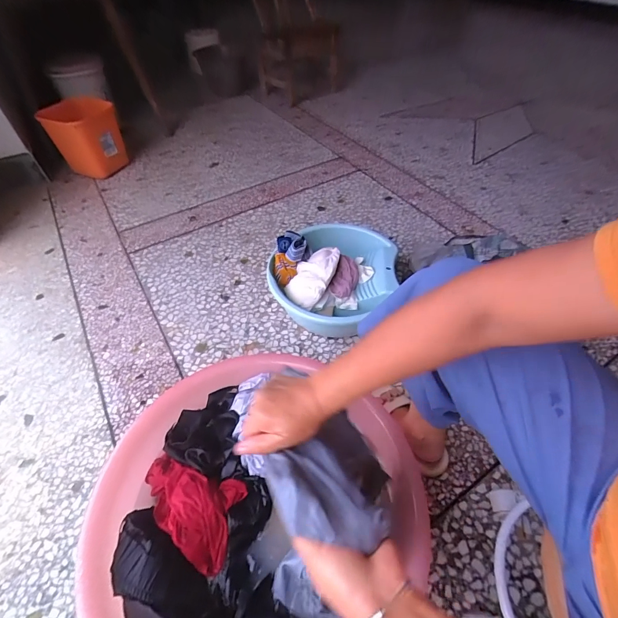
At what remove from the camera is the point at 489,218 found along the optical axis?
1209mm

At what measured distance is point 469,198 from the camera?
50.27 inches

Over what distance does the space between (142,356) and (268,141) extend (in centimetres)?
118.6

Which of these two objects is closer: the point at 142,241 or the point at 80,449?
the point at 80,449

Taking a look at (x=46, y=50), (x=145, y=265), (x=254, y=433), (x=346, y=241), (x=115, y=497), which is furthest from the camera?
(x=46, y=50)

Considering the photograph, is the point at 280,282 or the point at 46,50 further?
the point at 46,50

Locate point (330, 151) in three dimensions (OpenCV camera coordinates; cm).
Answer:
(9.6, -69.7, 149.7)

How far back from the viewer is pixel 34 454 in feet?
2.358

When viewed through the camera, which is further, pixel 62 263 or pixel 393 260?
pixel 62 263

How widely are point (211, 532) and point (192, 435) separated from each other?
150 millimetres

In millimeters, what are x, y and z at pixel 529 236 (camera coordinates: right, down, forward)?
(754, -247, 1159)

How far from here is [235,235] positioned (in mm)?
1181

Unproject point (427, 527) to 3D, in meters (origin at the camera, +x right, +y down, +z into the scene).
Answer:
(0.219, 0.403, 0.627)

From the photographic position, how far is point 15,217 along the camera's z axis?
127.7 cm

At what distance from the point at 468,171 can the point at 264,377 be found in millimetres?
1267

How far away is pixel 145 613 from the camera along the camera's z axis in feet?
1.453

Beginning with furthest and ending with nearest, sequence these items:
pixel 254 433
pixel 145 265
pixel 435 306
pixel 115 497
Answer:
pixel 145 265 → pixel 115 497 → pixel 254 433 → pixel 435 306

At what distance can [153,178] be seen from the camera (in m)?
1.440

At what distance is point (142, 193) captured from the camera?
137.4cm

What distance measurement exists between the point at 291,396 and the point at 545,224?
1247 mm

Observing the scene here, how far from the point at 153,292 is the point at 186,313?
0.484 ft

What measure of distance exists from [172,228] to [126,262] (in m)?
0.206

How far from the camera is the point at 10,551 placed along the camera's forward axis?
60.8cm
